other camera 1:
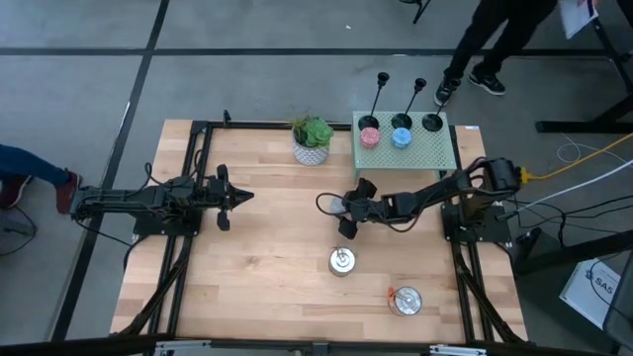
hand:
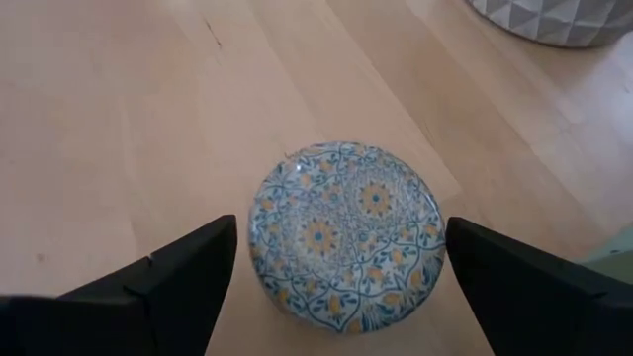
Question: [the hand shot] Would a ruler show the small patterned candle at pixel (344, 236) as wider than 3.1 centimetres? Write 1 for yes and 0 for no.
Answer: 1

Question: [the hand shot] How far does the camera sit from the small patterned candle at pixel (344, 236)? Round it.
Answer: Approx. 10 centimetres

